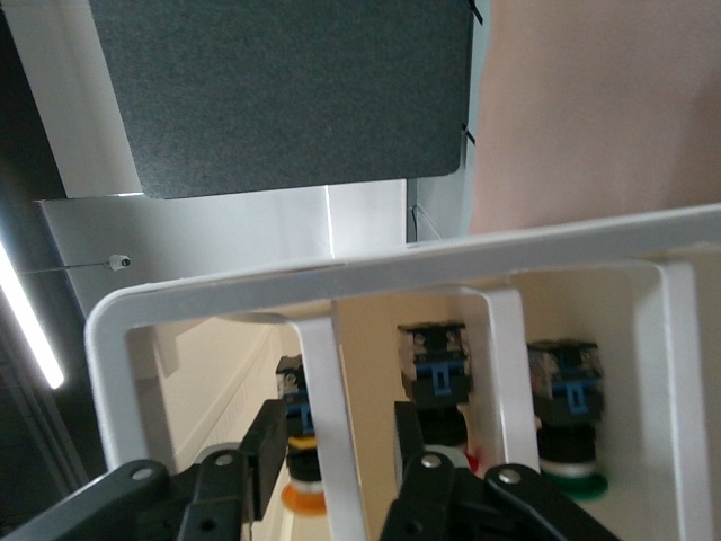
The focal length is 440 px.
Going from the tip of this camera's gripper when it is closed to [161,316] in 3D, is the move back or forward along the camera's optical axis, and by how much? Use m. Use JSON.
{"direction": "back", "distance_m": 0.028}

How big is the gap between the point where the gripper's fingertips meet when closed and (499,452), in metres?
0.064

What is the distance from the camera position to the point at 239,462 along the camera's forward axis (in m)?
0.117

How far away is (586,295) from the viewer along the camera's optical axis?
22.0cm

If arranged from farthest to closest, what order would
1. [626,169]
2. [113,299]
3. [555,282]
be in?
1. [626,169]
2. [555,282]
3. [113,299]

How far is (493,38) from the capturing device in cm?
50.1

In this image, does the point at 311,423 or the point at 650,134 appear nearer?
the point at 311,423

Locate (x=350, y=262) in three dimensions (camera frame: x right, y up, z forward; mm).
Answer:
(-4, 4, 139)

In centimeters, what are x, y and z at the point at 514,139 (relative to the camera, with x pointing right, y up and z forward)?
(16.4, 14.9, 47.6)

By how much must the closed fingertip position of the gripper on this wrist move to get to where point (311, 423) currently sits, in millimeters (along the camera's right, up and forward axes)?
(-16, -11, 52)

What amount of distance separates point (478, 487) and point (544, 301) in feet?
0.504

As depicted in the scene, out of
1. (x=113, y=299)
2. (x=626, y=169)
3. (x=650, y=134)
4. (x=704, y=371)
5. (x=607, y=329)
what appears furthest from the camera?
(x=626, y=169)

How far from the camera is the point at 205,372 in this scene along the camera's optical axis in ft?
0.672

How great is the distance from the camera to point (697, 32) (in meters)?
0.245

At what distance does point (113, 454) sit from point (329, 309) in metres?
0.083

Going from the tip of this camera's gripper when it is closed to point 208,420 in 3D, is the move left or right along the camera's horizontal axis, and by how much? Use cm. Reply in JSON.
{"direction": "left", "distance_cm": 6.1}

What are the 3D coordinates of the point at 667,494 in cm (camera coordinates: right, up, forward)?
(12.6, -9.1, 17.9)

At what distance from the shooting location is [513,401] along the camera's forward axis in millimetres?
158

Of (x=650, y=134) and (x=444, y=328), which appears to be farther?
(x=650, y=134)

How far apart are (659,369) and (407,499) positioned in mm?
136

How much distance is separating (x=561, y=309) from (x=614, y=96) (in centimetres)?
18.2

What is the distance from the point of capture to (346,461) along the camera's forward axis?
15.1cm

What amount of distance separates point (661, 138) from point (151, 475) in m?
0.326

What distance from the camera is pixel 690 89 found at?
253 millimetres

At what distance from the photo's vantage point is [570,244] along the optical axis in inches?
5.71

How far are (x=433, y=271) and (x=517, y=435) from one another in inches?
2.80
